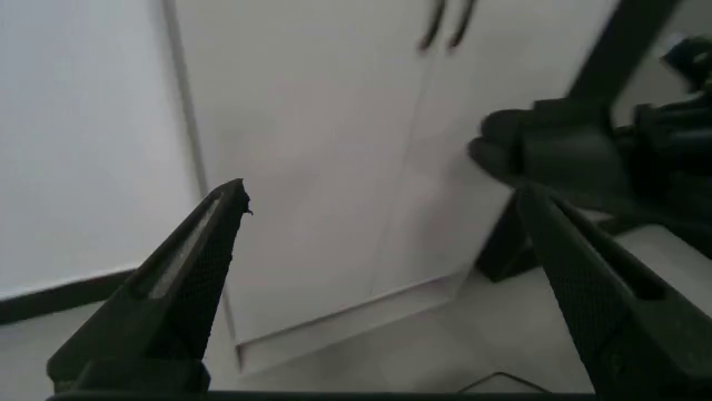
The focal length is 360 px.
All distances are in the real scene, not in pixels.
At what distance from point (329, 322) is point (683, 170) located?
22.70 inches

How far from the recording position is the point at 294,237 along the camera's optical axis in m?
0.391

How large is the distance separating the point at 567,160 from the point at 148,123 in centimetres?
47.7

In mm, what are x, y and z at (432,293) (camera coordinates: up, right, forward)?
(-187, 166, 776)

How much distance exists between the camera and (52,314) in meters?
0.611

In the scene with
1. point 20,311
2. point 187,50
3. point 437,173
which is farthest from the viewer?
point 20,311

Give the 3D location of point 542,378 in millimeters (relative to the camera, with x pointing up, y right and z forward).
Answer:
(-339, 369, 710)

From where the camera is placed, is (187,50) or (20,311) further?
(20,311)

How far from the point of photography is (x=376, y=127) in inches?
13.49

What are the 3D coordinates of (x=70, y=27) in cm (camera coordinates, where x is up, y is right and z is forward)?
(18.6, -29.6, 38.0)

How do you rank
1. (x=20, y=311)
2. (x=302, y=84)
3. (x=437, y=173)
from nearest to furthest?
(x=302, y=84) < (x=437, y=173) < (x=20, y=311)

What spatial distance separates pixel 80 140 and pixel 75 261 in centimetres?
21.6

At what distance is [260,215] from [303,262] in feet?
0.357

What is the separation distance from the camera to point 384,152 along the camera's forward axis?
1.214 feet

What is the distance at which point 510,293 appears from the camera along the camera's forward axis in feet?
2.705

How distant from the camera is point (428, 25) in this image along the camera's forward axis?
0.295 metres

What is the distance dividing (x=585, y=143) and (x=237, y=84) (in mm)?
236

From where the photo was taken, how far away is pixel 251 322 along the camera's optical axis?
1.521ft

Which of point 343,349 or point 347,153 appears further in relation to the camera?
point 343,349

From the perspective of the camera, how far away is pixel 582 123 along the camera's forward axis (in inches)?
9.97

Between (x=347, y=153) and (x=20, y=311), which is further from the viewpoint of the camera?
(x=20, y=311)

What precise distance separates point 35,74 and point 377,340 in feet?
2.092

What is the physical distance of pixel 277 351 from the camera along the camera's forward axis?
2.076ft
